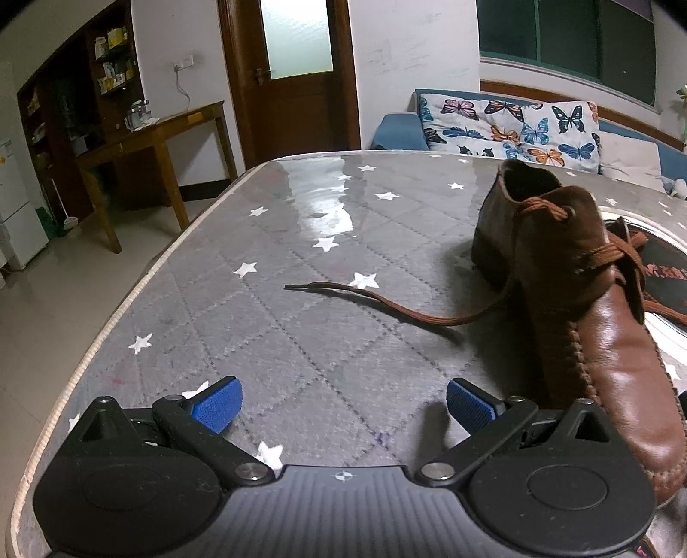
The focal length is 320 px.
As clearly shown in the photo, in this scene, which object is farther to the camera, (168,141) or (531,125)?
(168,141)

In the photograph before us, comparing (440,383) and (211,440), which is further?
(440,383)

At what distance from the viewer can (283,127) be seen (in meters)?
2.138

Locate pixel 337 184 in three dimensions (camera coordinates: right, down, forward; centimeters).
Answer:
(-1.1, -15.7, 41.4)

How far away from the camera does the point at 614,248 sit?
105 millimetres

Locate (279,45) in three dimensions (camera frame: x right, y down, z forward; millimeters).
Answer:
(-484, -1876, 1744)

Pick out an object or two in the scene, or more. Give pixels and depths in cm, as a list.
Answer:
- grey star-patterned table cover (266, 326): 21.6 cm
- brown leather shoe (601, 343): 10.9 cm
- butterfly-print cushion (510, 125): 141.7 cm

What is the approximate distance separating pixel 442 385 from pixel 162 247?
6.849ft

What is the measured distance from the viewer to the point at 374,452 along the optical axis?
14.2 centimetres

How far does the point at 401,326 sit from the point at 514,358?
7.6cm

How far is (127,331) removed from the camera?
0.734 ft

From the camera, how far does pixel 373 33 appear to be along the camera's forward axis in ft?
4.668

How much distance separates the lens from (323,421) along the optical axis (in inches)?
6.22

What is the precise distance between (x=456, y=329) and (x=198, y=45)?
253.4 centimetres

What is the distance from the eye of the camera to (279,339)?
0.206 m

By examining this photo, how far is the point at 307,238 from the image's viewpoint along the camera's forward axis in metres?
0.305

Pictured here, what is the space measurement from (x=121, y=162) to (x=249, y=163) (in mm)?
1345

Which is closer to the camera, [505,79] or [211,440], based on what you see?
[211,440]
